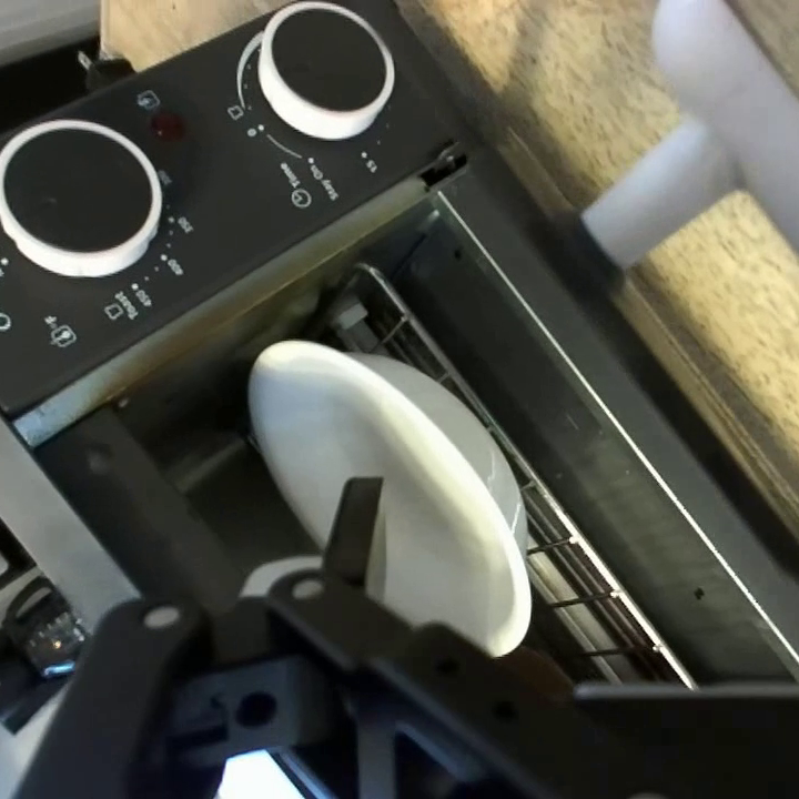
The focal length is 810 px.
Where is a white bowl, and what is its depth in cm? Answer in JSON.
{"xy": [342, 428], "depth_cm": 33.0}
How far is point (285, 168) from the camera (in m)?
0.264
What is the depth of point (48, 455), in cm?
22.8
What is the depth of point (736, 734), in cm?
8.9
